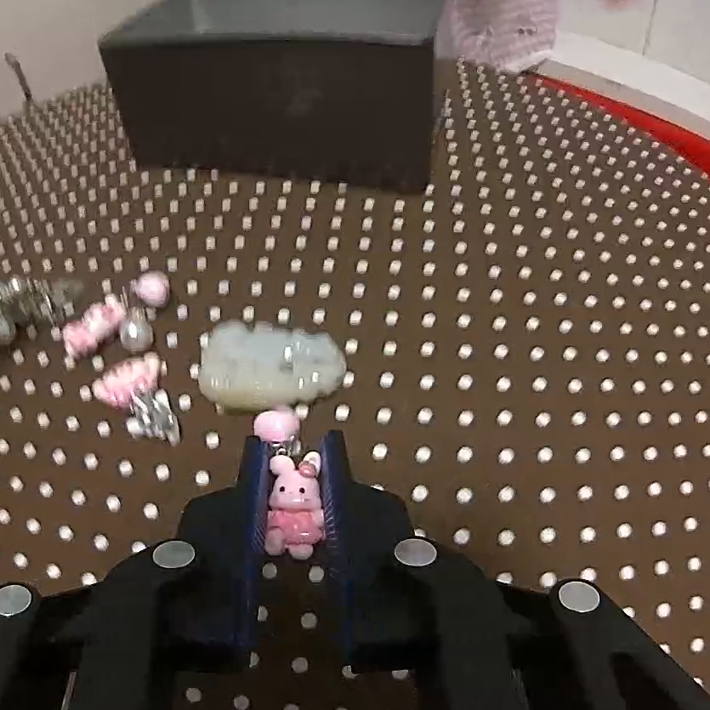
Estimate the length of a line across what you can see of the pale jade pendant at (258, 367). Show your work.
True span ≈ 4.4 cm
Edges: (199, 364), (345, 373)
Apparent span = √((345 − 199)² + (373 − 364)²) = 146 px
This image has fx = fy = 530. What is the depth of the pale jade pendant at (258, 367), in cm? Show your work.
Depth = focal length × true span / apparent span = 530 × 4.4 / 146 = 16.0 cm
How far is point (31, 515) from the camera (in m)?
0.137
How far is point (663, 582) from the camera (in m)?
0.103
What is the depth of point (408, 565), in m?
0.074
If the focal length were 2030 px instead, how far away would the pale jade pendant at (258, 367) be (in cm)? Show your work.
Depth = focal length × true span / apparent span = 2030 × 4.4 / 146 = 61.2 cm
